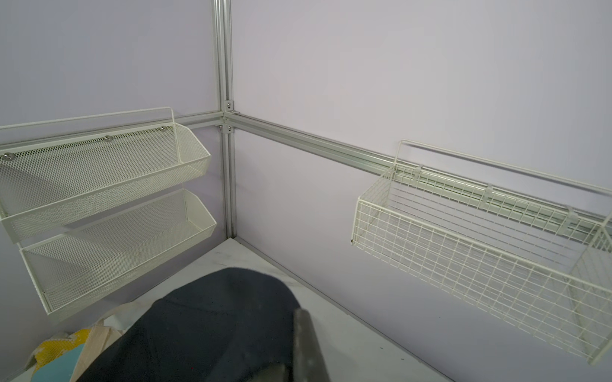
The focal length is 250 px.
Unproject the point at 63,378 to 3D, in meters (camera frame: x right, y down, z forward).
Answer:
(-0.451, 0.325, 0.443)

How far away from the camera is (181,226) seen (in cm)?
66.5

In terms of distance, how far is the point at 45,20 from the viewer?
0.365 meters

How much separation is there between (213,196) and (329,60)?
0.522 m

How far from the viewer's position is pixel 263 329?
0.259ft

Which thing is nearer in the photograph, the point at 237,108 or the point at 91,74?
the point at 91,74

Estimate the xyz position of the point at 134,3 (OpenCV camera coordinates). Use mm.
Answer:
(-339, -345, 455)

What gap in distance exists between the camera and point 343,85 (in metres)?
0.488

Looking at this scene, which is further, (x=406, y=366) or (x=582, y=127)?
(x=406, y=366)

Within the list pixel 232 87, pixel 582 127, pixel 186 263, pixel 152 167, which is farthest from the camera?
pixel 186 263

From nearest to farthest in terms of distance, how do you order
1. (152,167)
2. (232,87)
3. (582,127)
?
(582,127), (152,167), (232,87)

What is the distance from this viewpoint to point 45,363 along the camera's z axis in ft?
1.506

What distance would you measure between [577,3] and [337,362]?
643 millimetres

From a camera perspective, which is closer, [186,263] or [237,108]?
[237,108]

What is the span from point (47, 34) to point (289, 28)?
1.388 feet

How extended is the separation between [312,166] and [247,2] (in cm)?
38.5

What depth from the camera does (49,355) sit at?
18.55 inches

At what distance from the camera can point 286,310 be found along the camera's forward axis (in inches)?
3.63

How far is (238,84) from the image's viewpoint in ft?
2.151

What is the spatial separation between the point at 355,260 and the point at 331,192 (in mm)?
166

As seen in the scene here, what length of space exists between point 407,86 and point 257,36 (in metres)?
0.366

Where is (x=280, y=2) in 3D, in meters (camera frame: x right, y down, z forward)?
(-0.055, -0.371, 0.508)

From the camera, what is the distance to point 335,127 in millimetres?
528
